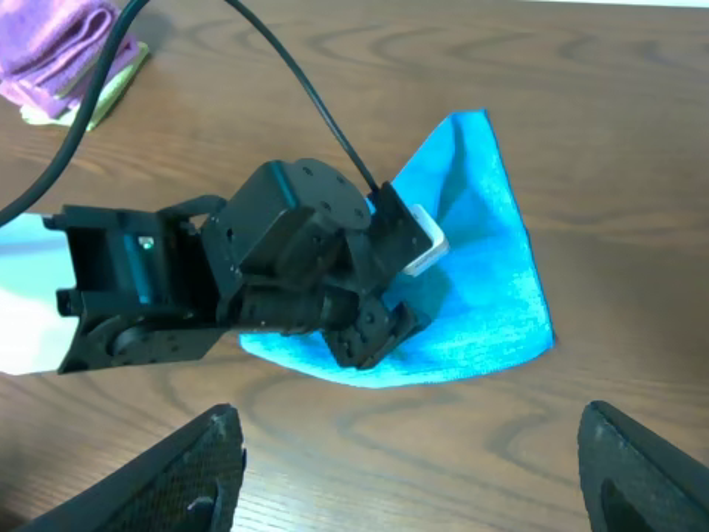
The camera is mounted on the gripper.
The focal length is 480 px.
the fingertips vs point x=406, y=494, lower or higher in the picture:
Higher
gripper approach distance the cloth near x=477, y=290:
34.3 centimetres
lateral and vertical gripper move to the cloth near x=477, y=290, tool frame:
Right: 7.0 centimetres, down: 14.6 centimetres
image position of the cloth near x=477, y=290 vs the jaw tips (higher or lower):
Higher
